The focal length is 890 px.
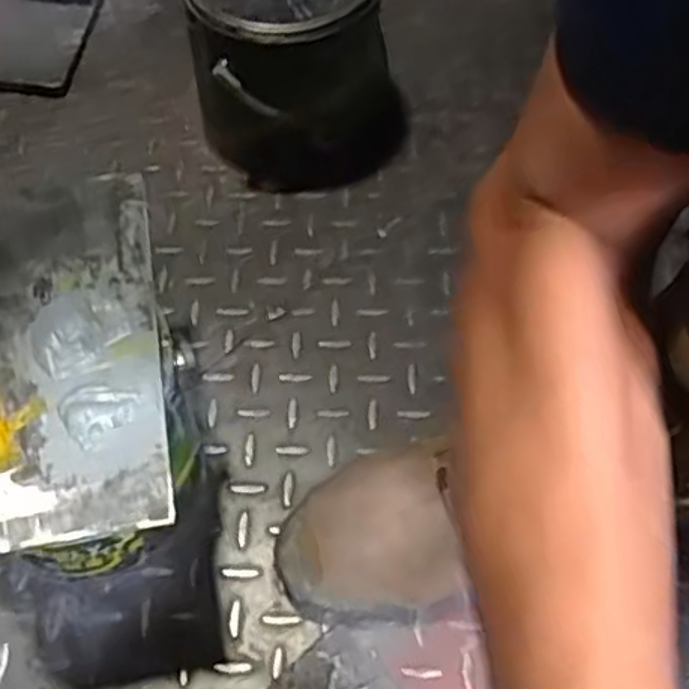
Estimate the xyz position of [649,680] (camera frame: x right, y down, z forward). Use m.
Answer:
(0.073, 0.081, 0.226)

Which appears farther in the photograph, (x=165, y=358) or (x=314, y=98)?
(x=314, y=98)

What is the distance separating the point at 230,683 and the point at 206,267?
0.324 metres

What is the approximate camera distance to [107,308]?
516mm

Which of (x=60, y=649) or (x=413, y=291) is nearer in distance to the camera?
(x=60, y=649)

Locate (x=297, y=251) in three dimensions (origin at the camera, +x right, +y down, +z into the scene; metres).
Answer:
(-0.039, -0.078, 0.742)

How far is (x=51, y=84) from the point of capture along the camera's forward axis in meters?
0.816

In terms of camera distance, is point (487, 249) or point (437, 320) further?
point (437, 320)

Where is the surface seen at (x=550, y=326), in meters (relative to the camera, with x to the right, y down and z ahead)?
(0.066, -0.006, 0.294)

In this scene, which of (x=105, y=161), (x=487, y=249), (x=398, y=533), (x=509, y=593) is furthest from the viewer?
(x=105, y=161)

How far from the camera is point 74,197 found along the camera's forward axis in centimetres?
56.3

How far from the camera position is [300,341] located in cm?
70.3

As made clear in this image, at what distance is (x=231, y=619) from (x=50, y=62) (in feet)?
1.791

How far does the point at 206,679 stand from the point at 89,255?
277 millimetres

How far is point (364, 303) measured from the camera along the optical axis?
72.1 centimetres

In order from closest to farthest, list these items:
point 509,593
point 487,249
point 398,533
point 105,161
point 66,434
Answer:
1. point 509,593
2. point 487,249
3. point 66,434
4. point 398,533
5. point 105,161

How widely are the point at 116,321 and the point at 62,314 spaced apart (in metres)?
0.033

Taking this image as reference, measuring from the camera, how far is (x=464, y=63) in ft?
2.767

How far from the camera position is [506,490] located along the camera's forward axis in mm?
269

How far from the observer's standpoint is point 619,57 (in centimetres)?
25.5

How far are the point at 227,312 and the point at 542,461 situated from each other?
0.471 m

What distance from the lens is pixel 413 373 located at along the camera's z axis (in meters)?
0.686

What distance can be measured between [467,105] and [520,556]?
0.635m
